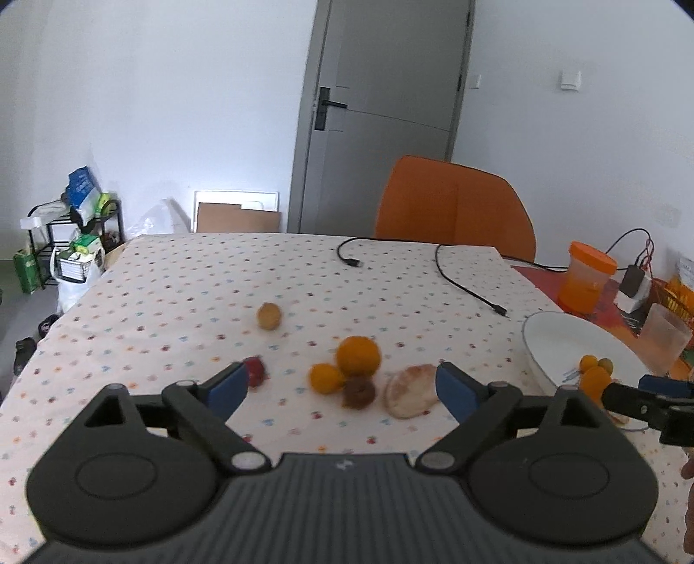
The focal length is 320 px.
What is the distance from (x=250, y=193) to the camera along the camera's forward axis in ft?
5.170

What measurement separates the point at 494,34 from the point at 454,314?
163.2cm

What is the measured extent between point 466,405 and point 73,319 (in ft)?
1.208

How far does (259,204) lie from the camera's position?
5.254ft

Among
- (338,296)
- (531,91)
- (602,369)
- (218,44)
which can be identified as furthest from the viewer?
(218,44)

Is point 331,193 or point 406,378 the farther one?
point 331,193

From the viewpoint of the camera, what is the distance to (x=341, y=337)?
12.44 inches

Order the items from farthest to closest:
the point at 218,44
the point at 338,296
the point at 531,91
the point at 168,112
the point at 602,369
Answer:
the point at 168,112 > the point at 218,44 > the point at 531,91 > the point at 338,296 > the point at 602,369

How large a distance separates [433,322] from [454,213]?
1.720ft

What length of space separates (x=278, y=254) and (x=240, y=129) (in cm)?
129.0

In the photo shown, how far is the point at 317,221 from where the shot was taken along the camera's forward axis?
171.4 centimetres

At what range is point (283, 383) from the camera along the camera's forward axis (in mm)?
252

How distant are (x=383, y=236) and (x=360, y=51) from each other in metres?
1.243

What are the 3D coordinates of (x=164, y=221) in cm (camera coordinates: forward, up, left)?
(134.3, 32.7, 85.9)

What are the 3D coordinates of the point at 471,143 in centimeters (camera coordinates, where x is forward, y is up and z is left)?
(146.3, 76.1, -65.5)

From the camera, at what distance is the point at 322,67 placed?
131.7cm

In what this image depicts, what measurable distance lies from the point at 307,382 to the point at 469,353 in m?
0.172

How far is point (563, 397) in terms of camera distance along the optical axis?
0.078 metres

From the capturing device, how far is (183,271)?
0.383 meters

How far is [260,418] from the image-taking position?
0.709 feet

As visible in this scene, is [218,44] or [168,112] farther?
[168,112]

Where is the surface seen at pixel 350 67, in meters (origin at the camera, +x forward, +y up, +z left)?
(1.340, 1.115, -0.028)

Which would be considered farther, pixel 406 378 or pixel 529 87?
pixel 529 87
